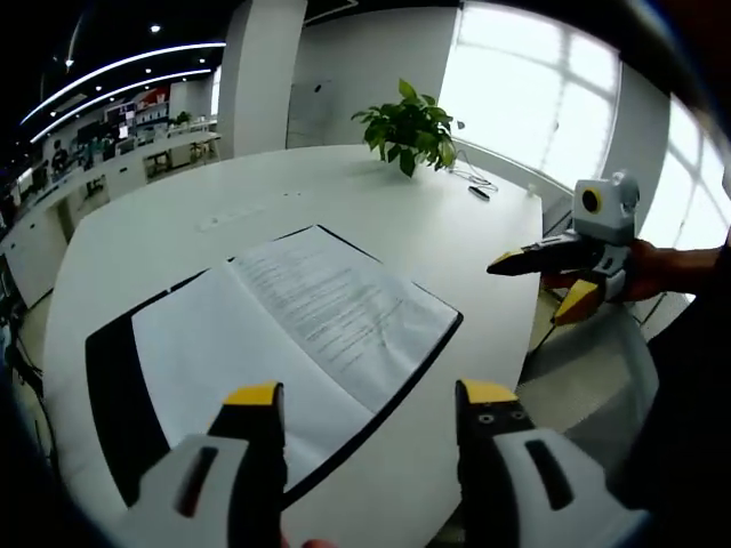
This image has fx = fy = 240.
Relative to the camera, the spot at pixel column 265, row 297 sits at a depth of 11.3 in.
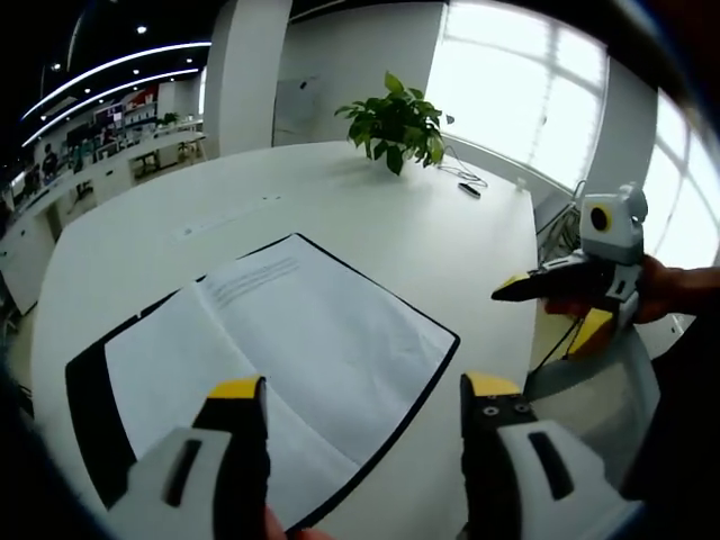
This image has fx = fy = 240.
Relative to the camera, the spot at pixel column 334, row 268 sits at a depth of 13.5 in.
